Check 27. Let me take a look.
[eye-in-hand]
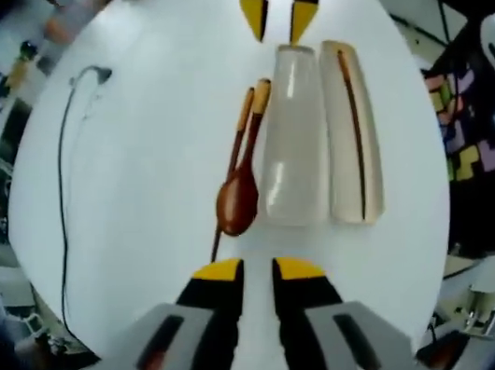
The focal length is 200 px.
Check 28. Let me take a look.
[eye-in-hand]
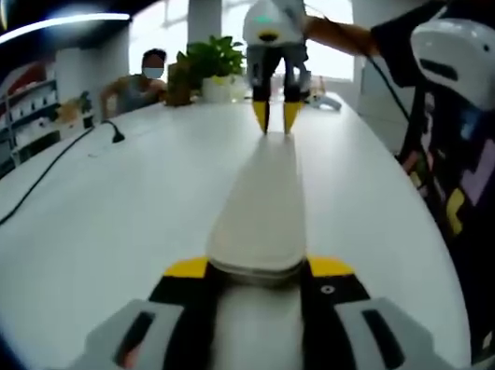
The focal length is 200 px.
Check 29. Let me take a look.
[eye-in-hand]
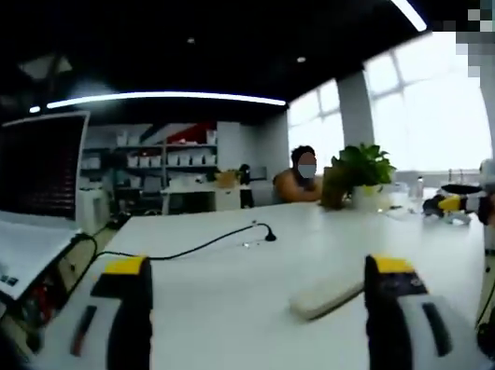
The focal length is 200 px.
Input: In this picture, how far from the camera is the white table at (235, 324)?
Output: 23.3 centimeters
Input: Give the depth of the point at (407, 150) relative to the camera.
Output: 192.9 centimeters
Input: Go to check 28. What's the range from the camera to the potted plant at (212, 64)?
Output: 83.4 centimeters
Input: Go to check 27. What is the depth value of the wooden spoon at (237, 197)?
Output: 18.2 centimeters
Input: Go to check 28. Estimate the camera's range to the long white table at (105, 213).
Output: 17.3 centimeters
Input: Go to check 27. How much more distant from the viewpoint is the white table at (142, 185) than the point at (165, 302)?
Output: 3.1 centimeters
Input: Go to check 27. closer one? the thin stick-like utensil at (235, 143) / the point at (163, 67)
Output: the thin stick-like utensil at (235, 143)
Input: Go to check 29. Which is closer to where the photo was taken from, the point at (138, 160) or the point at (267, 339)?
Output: the point at (267, 339)
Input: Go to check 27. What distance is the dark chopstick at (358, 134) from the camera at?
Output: 19.0 centimeters
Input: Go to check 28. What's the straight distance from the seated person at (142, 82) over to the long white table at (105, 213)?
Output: 125.9 centimeters
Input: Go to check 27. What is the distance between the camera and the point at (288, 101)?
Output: 21.0 centimeters
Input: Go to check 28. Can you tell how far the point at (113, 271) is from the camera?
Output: 11.2 centimeters
